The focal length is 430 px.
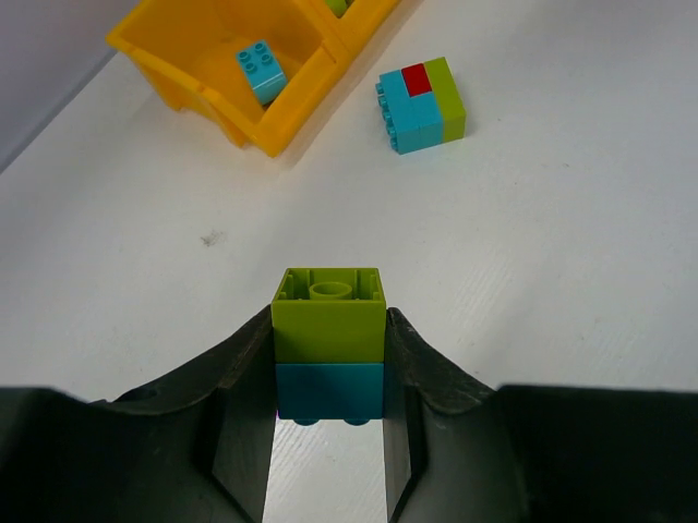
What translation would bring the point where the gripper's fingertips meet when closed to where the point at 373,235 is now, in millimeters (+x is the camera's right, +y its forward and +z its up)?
(29, 201, 43)

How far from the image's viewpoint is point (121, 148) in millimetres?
430

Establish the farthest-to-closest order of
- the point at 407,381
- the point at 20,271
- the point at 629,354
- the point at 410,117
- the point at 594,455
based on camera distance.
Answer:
the point at 20,271
the point at 410,117
the point at 629,354
the point at 407,381
the point at 594,455

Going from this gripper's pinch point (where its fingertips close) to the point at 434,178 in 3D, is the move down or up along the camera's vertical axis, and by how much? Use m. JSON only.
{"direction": "up", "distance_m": 0.093}

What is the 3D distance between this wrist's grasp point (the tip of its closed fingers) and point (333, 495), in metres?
0.201

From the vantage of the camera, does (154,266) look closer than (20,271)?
Yes

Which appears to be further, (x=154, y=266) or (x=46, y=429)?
(x=154, y=266)

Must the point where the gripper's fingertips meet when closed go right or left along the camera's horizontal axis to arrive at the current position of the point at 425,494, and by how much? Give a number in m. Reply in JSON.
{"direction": "right", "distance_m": 0.018}

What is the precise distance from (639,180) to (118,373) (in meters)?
0.445

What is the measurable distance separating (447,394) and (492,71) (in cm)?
38.4

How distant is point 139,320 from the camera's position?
36.3 centimetres

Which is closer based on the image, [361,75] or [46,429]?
[46,429]

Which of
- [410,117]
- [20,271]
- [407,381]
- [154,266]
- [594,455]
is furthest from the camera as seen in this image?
[20,271]

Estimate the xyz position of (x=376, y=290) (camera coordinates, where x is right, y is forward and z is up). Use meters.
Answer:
(0.010, 0.134, -0.007)

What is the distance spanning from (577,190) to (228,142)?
12.20 inches

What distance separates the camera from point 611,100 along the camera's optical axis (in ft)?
1.154

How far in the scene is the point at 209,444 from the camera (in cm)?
7.0

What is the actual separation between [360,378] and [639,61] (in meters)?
0.400

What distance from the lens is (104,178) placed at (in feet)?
1.382

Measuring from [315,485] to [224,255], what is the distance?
19.7cm

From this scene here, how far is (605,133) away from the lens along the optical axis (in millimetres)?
343

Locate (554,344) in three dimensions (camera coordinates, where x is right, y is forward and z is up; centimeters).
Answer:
(14.8, 29.9, -5.4)

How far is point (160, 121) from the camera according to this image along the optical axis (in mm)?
432

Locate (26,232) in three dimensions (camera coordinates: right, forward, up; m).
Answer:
(-0.314, 0.416, 0.035)

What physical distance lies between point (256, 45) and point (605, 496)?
424 millimetres

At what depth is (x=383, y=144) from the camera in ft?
1.237

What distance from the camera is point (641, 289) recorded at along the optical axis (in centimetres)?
30.1
